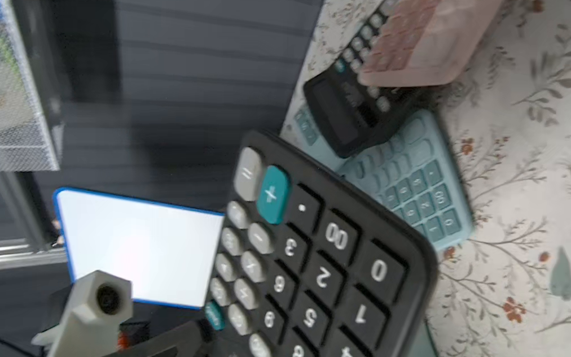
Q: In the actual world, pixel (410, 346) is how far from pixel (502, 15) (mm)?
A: I get 268 millimetres.
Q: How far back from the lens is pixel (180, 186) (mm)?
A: Pixel (180, 186) sits about 892 millimetres away.
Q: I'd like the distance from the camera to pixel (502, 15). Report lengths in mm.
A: About 273 millimetres.
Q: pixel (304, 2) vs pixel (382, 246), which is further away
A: The more distant is pixel (304, 2).
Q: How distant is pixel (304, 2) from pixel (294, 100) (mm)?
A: Close to 162 millimetres.
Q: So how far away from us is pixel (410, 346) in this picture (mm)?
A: Roughly 107 millimetres.
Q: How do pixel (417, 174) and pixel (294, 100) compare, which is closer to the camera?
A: Going with pixel (417, 174).
